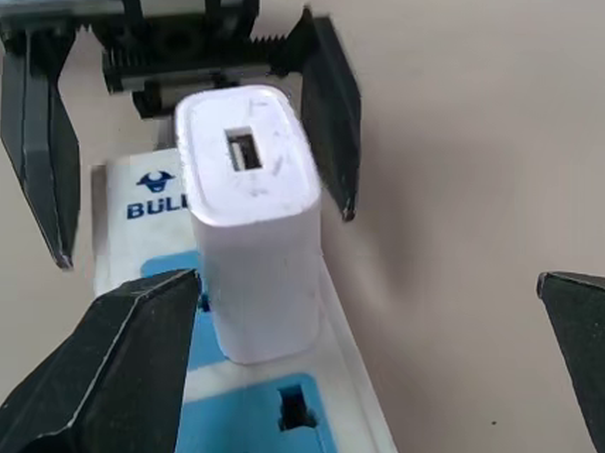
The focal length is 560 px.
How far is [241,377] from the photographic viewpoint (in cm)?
12.8

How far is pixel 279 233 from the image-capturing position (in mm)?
107

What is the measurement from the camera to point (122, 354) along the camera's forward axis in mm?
68

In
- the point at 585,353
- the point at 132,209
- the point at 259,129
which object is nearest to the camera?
the point at 585,353

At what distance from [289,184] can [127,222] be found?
6.8 cm

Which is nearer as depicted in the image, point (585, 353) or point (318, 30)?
point (585, 353)

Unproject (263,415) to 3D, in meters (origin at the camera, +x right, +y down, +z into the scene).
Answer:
(-0.008, 0.041, 0.122)

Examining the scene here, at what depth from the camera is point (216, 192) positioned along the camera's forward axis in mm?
108

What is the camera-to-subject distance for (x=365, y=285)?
18.5cm

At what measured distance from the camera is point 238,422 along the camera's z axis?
121mm

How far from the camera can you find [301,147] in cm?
11.8

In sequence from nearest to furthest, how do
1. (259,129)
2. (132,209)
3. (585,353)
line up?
(585,353)
(259,129)
(132,209)

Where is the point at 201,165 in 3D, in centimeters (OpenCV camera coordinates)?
(-2.0, -1.2, 11.3)

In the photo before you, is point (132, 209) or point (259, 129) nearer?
point (259, 129)

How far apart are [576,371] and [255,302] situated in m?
0.062

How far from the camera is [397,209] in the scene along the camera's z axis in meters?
0.207

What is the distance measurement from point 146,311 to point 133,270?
75 millimetres

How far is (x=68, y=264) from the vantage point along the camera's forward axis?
14.7cm

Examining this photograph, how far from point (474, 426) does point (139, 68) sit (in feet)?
0.482

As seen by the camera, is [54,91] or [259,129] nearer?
[259,129]

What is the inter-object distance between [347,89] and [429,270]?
6.7 centimetres

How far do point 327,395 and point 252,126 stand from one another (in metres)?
0.062

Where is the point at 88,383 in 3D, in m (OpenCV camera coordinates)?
(-0.024, 0.017, 0.063)
